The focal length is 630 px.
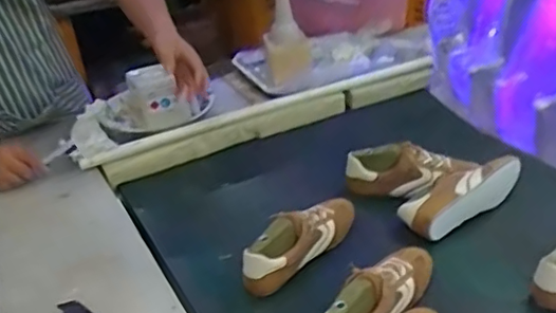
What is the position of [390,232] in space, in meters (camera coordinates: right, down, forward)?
(0.197, 0.132, 1.082)

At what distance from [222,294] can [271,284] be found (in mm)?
81

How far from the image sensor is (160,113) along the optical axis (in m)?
1.38

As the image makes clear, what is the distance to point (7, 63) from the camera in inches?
61.64

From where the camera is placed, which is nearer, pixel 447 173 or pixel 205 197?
pixel 447 173

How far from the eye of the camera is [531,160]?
1.13m

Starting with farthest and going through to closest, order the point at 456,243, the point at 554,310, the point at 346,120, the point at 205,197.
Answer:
the point at 346,120, the point at 205,197, the point at 456,243, the point at 554,310

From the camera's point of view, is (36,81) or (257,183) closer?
(257,183)

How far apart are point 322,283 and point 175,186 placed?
0.46m

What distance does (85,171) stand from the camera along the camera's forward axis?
134.0 cm

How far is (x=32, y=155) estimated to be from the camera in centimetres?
137.3

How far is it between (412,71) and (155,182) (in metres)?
0.69

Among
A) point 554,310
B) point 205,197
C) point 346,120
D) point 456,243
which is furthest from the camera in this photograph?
point 346,120

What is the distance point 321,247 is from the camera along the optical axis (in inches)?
40.65

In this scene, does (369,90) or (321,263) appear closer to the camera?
(321,263)

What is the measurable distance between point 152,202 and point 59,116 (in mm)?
393

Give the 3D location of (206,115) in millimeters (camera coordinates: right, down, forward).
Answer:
(-159, -91, 1425)

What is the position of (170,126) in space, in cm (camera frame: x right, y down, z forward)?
(-23.4, -6.5, 139.3)

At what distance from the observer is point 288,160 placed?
4.571 feet

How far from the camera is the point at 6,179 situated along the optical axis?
53.23 inches

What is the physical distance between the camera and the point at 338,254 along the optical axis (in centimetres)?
107.6

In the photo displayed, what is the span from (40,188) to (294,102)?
0.57 m

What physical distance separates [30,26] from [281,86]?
0.59 metres
